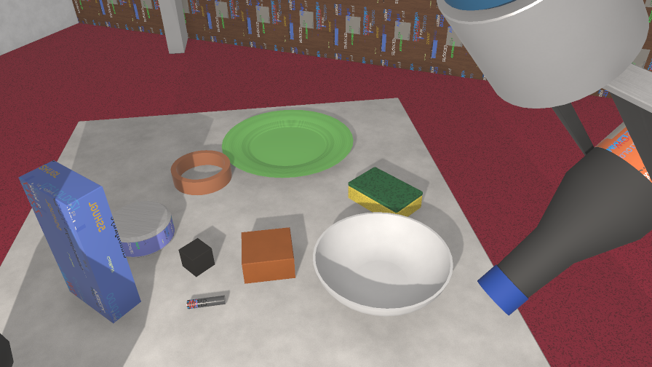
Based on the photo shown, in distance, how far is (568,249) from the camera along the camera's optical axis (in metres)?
0.317

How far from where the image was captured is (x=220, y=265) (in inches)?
25.75

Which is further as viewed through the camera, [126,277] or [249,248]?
[249,248]

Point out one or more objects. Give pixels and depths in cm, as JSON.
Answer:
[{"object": "box", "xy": [82, 238], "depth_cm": 50.6}, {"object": "plate", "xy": [287, 143], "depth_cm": 89.0}, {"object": "cube", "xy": [196, 257], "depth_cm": 62.4}, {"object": "can", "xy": [144, 228], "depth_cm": 66.2}]

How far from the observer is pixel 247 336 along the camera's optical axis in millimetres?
563

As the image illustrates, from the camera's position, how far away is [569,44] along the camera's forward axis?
0.663ft

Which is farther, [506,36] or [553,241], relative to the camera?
[553,241]

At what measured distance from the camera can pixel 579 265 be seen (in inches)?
63.72

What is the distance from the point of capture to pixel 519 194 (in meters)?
1.925

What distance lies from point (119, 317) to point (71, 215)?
0.518ft

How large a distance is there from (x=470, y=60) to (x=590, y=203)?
2.598m

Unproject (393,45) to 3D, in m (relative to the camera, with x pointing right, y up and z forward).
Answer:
(0.381, 0.781, 2.855)

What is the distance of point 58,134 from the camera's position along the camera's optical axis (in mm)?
2347

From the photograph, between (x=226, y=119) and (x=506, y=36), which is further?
(x=226, y=119)

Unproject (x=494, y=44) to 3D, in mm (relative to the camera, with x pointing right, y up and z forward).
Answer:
(70, 58, 210)

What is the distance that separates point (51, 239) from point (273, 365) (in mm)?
282

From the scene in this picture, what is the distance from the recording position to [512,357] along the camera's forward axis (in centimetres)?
53.6

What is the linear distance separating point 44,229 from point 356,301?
0.360 metres
